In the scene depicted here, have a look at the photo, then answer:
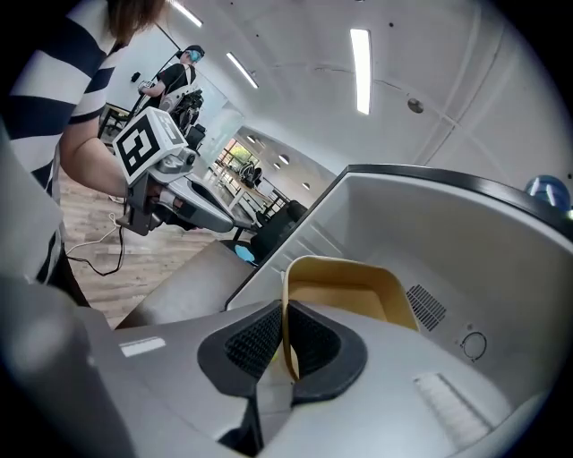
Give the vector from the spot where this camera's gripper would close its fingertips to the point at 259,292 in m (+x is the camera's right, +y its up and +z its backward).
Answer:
(-0.058, -0.095, -0.196)

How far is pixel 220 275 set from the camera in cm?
44.3

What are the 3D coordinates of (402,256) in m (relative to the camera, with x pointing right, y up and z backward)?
(0.258, -0.059, -0.245)

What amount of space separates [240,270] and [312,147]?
11.014 feet

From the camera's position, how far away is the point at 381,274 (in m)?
0.153

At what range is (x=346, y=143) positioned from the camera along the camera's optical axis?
8.578ft

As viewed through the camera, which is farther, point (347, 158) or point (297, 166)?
point (297, 166)

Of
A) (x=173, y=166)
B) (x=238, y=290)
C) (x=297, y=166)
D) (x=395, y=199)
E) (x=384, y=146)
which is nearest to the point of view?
(x=173, y=166)

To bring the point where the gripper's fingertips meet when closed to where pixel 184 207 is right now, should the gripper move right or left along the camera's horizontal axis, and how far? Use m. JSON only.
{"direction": "left", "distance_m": 0.119}

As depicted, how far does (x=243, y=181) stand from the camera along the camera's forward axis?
251.1cm

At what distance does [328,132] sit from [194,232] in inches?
134.97

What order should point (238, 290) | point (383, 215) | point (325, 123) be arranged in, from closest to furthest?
point (383, 215) < point (238, 290) < point (325, 123)

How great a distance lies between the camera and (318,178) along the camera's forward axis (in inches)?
154.96

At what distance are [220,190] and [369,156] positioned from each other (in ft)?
12.791

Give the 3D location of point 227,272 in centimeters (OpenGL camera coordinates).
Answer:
(-22.4, -16.4, -48.2)

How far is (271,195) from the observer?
330.9 centimetres

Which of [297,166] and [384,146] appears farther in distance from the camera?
[297,166]

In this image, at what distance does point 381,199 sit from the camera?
19.4 cm

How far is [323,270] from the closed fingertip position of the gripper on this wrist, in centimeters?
6.3

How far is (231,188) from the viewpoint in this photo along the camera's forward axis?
410.5 cm

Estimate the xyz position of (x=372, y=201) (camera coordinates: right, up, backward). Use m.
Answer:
(0.160, 0.052, -0.223)

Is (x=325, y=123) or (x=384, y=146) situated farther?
(x=325, y=123)

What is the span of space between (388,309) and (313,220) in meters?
0.191

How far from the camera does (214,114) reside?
3.574 metres

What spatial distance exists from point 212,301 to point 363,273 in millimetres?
395

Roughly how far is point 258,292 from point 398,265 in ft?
1.083

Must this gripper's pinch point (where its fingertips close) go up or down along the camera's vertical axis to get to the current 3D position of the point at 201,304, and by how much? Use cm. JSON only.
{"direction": "down", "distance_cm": 15.1}
